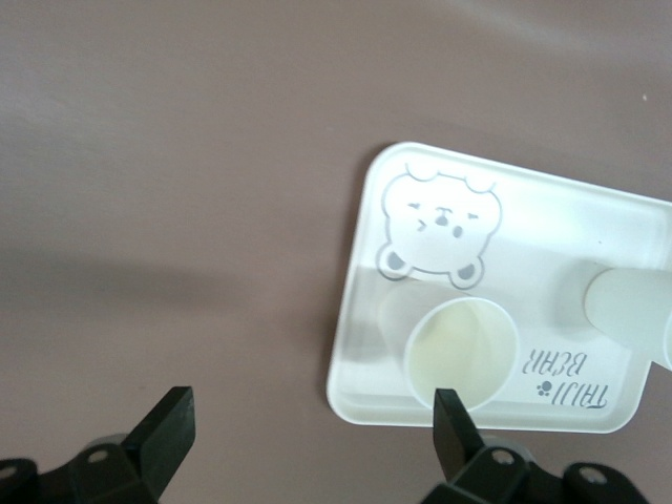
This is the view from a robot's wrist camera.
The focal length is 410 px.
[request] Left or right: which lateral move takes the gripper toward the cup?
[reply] right
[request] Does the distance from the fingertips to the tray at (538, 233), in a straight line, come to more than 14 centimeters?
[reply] Yes.
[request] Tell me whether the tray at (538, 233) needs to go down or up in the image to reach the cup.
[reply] down
